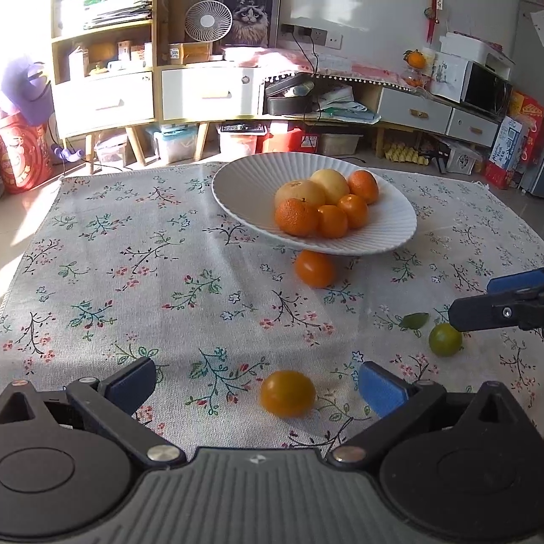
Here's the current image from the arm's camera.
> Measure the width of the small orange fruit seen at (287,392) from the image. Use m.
0.033 metres
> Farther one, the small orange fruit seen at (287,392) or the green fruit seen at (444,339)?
the green fruit
